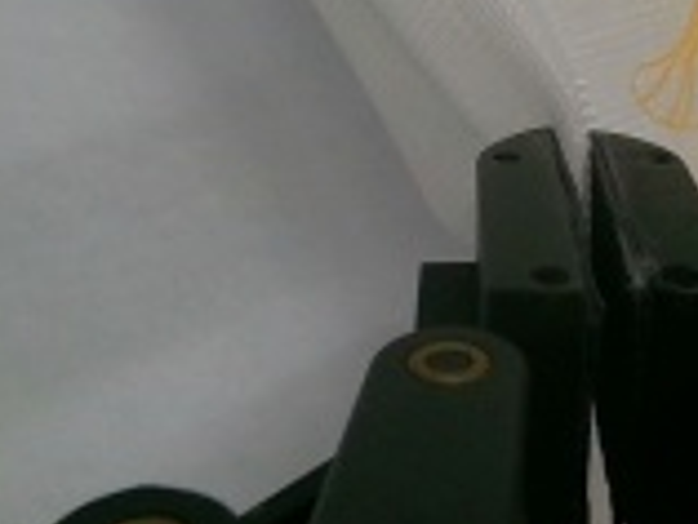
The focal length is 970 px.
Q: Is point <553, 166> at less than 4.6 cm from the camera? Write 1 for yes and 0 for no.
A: 0
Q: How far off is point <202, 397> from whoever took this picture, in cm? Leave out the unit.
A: 13.9
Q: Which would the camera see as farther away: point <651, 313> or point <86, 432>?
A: point <86, 432>
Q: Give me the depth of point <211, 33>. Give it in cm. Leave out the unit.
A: 14.8
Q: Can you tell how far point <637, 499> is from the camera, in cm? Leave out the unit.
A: 8.3
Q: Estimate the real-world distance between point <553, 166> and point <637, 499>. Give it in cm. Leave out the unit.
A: 3.7
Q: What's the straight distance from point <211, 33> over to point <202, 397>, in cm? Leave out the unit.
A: 5.4
